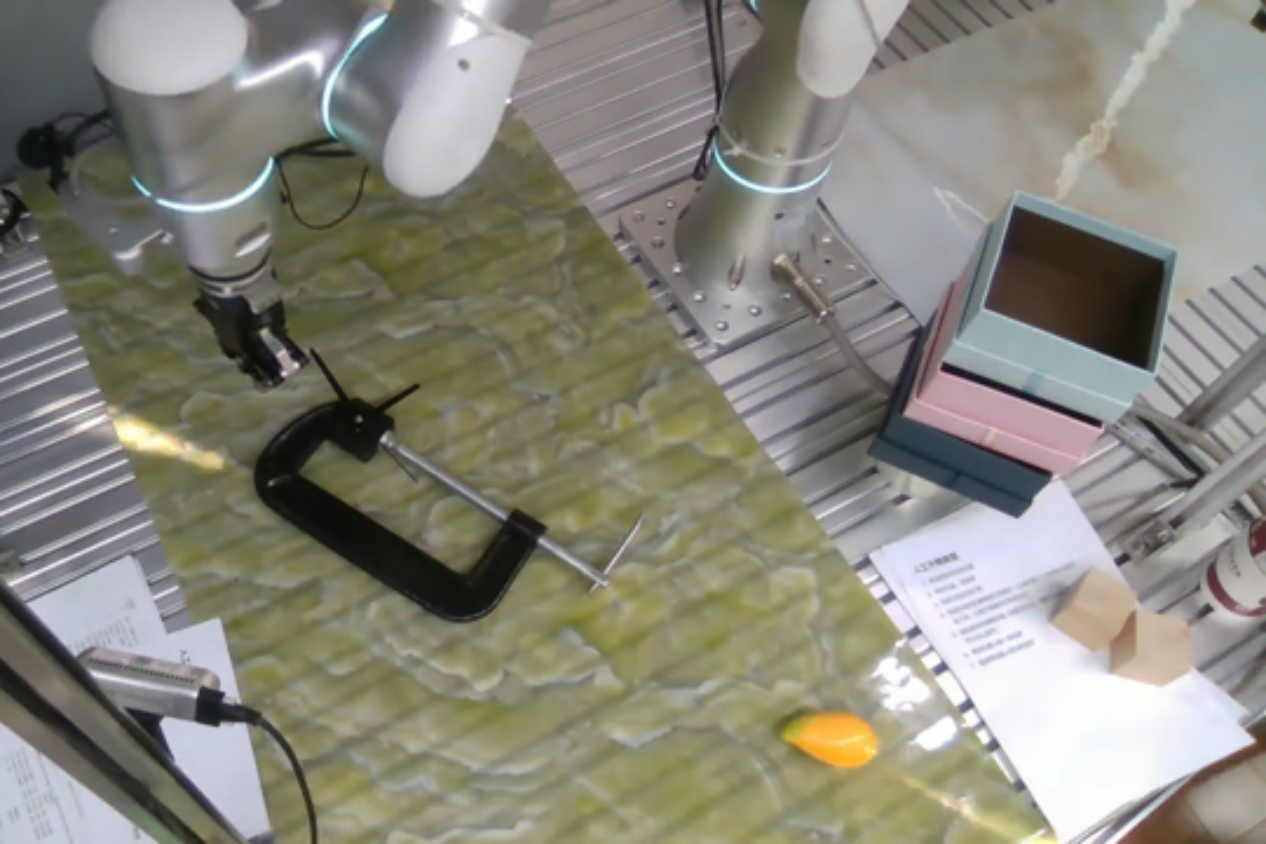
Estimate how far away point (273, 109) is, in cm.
71.5
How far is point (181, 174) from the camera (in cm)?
72.7
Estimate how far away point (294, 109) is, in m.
0.723
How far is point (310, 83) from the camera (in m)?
0.711
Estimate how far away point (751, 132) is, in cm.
106.7
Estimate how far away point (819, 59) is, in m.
0.957
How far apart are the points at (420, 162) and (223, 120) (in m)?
0.129
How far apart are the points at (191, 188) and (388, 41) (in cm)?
17.0
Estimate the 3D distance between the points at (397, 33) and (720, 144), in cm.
51.9
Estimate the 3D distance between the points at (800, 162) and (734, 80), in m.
0.105
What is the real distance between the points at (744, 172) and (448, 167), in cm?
48.1
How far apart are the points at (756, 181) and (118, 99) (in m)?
0.660
